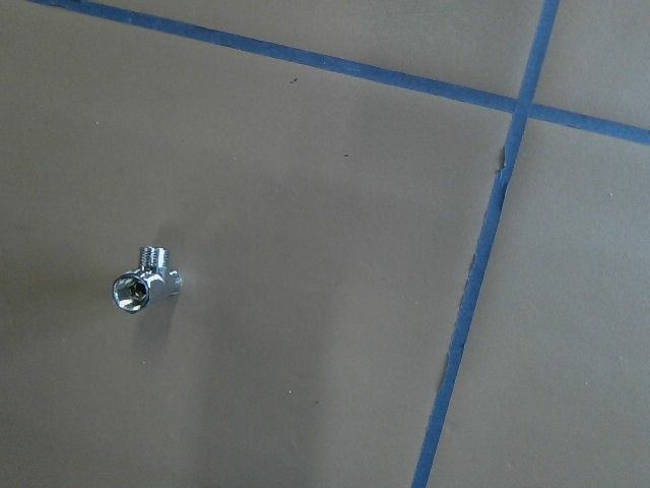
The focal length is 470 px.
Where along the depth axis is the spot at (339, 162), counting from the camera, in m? 0.33 m
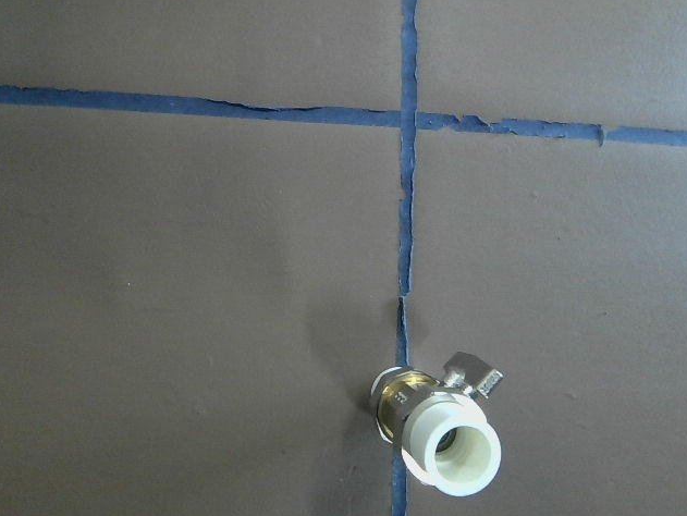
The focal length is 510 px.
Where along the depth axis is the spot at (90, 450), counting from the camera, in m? 0.27 m
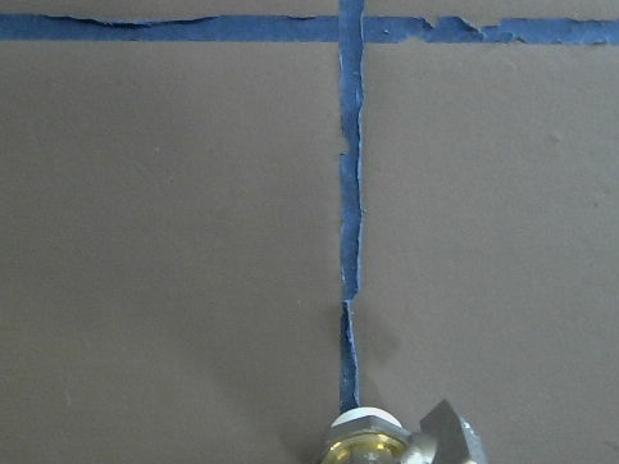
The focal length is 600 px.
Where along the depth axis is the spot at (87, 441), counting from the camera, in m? 0.24 m
